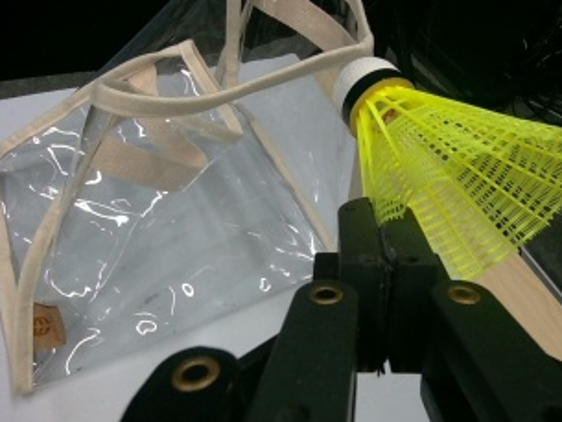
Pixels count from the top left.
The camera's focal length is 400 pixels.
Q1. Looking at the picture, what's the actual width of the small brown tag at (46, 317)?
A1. 1.8 cm

